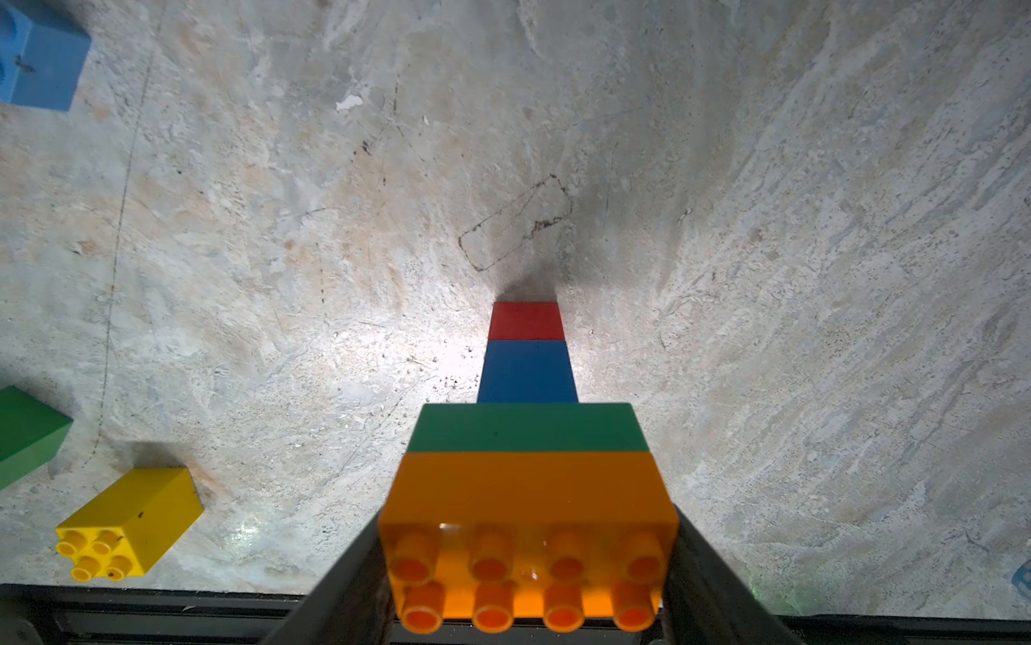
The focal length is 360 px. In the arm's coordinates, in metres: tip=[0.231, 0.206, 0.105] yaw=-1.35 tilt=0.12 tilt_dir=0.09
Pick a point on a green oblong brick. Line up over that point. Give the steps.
Green oblong brick: at (452, 426)
Where the gripper would land: (527, 525)
Gap right in the image ≈ -0.020 m
Gap up in the image ≈ 0.020 m
Image right, in the arm's axes = (cos(yaw), sin(yaw)) = (cos(-1.35), sin(-1.35)) = (0.219, -0.976)
Image up, in the arm's axes = (-sin(yaw), cos(yaw)) = (0.976, 0.219)
Move = gap right × image right + gap up × image up = -0.020 × (0.219, -0.976) + 0.020 × (0.976, 0.219) = (0.015, 0.024) m
New position = tip + move = (0.231, 0.206) + (0.015, 0.024) = (0.246, 0.230) m
Length of the move = √(0.015² + 0.024²) = 0.028 m
Lined up before moving (within 0.02 m)? 0.028 ≥ 0.02, so no
